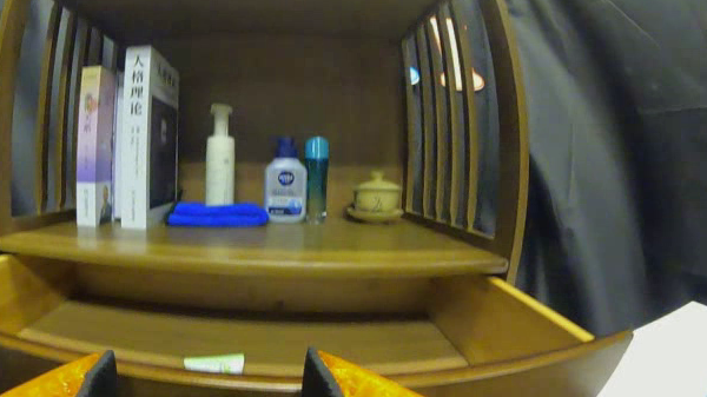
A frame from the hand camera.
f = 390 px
In this image, the surface at (529, 104) is behind the surface at (125, 4) by roughly 27.1 in.
In this image, the depth of the surface at (268, 42) is roughly 25.1 in.
Looking through the camera, the surface at (383, 312) is about 18.7 in away.
From where the picture was taken, the surface at (85, 81) is about 15.3 in away.
The range from the camera to the surface at (248, 291) is 17.2 in.
